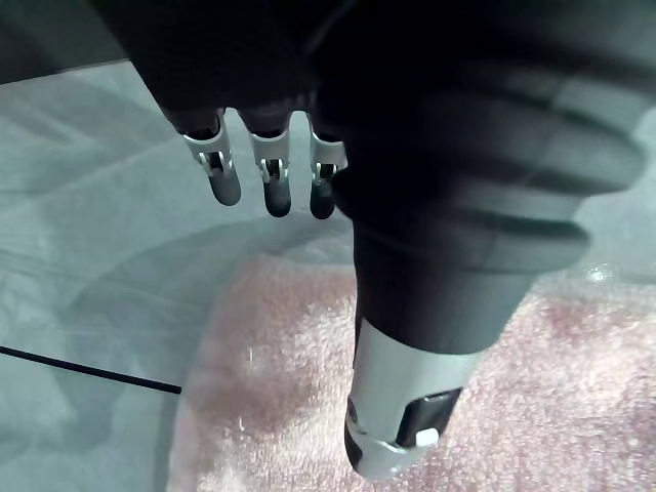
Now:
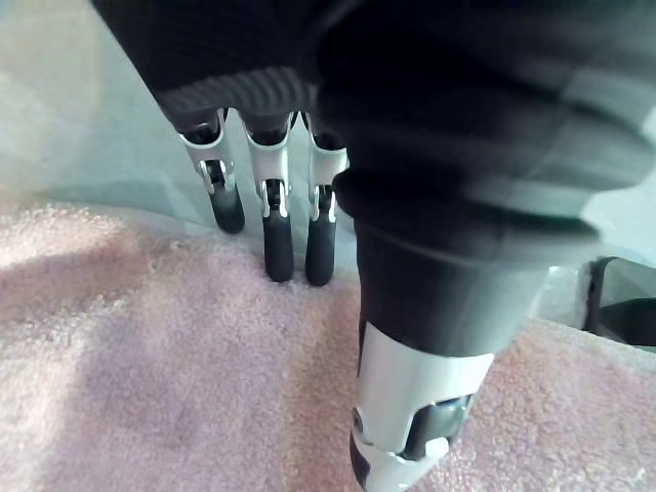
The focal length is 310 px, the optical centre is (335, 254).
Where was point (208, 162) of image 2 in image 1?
on the gripper
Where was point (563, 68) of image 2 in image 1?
on the gripper
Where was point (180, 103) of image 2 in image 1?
on the gripper
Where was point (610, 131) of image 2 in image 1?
on the gripper
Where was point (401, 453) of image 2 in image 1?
on the gripper
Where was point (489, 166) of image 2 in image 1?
on the gripper
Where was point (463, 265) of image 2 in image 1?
on the gripper
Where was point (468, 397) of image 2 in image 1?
on the gripper
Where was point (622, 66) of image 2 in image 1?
on the gripper
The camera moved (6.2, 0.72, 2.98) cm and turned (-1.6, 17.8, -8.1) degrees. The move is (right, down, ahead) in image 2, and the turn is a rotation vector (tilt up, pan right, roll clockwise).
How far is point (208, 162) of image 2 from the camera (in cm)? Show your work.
Match in image 1: it moves with the camera, so can't triangulate
Depth ≈ 12.9 cm
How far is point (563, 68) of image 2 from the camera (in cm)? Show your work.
Match in image 1: it moves with the camera, so can't triangulate
Depth ≈ 4.4 cm
